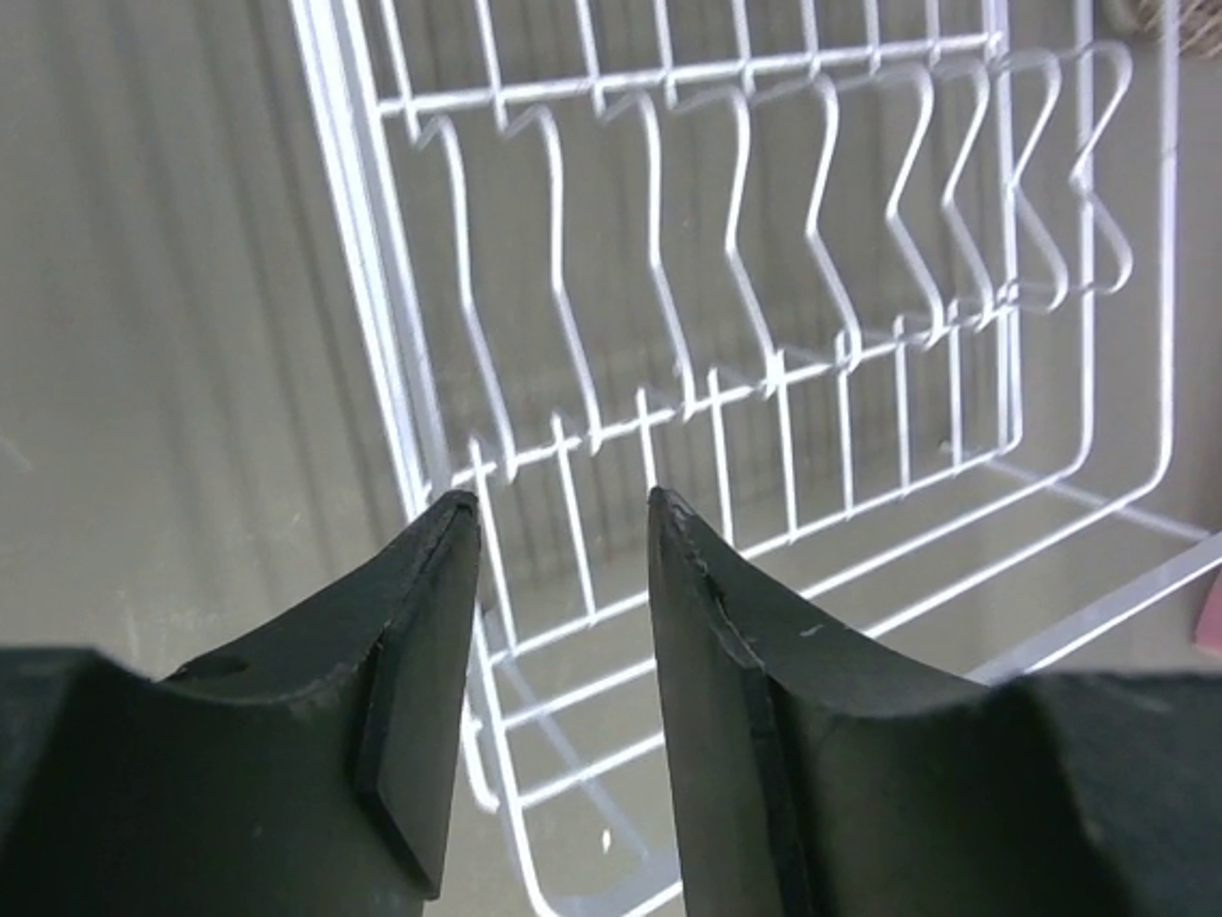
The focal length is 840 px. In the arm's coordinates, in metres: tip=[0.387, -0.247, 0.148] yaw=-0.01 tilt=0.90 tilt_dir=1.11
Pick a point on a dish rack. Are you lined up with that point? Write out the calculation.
Dish rack: pixel (750, 134)
Where the gripper would land if lowered straight down: (371, 433)
Offset right in the image: about 0.142 m
Offset up in the image: about 0.102 m
Image right, in the arm's axes = (cos(yaw), sin(yaw)) = (cos(-0.01), sin(-0.01)) = (1.000, -0.010)
Image up, in the arm's axes = (-sin(yaw), cos(yaw)) = (0.010, 1.000)
Move = offset right * image right + offset up * image up = 0.142 * (1.000, -0.010) + 0.102 * (0.010, 1.000) = (0.143, 0.101) m
Goal = tip + move = (0.387, -0.247) + (0.143, 0.101) = (0.530, -0.146) m
Length of the move = sqrt(0.143^2 + 0.101^2) = 0.175 m
Lined up (within 0.02 m)? 0.175 >= 0.02, so no
